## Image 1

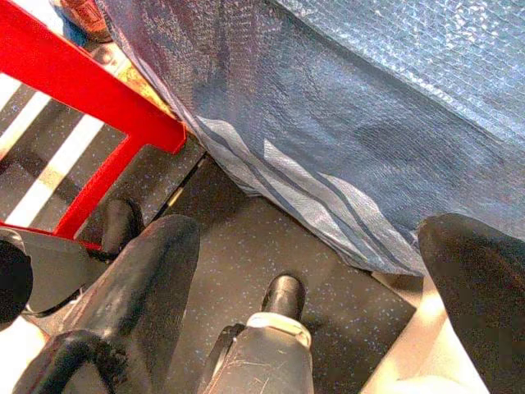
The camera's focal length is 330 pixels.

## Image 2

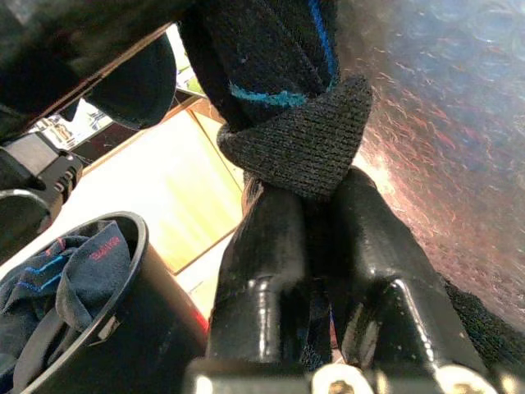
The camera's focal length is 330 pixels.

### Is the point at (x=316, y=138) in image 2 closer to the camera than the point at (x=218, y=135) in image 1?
yes

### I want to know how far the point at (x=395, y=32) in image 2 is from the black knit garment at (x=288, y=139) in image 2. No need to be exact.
5 cm

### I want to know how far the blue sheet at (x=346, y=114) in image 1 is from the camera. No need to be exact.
18 cm

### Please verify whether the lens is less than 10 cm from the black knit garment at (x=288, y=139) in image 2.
yes

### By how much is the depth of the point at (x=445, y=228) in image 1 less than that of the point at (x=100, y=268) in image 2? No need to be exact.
24 cm

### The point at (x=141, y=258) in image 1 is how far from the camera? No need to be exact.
7 cm

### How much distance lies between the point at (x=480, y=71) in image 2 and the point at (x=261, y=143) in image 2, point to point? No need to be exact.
6 cm

